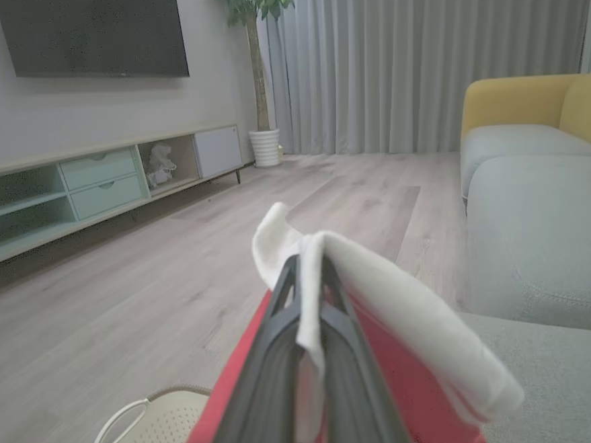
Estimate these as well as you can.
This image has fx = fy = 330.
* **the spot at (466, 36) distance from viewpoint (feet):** 10.2
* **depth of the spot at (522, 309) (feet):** 1.7
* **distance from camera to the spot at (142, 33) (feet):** 7.3
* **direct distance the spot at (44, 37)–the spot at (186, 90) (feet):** 3.8
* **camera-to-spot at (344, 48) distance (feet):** 11.8
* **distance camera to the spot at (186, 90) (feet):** 9.0
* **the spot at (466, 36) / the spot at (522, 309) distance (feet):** 11.3
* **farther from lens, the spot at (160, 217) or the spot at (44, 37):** spot at (160, 217)
